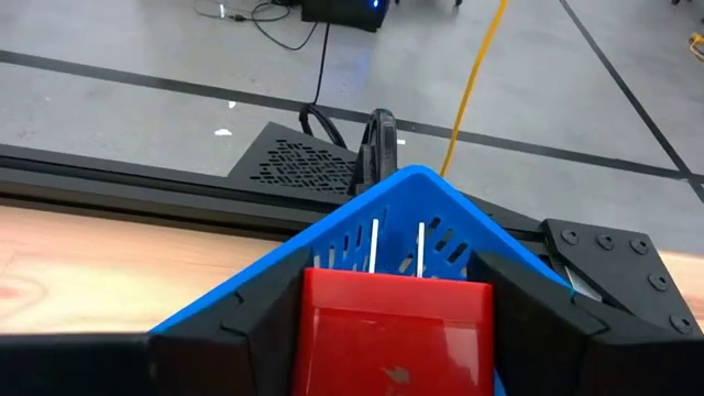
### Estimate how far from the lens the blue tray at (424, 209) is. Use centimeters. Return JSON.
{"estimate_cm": 13.6}

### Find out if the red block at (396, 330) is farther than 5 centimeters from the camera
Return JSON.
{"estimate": true}

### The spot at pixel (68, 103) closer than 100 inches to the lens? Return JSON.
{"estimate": true}

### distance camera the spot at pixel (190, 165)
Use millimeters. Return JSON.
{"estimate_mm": 1167}

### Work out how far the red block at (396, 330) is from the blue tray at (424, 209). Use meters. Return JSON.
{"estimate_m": 0.067}

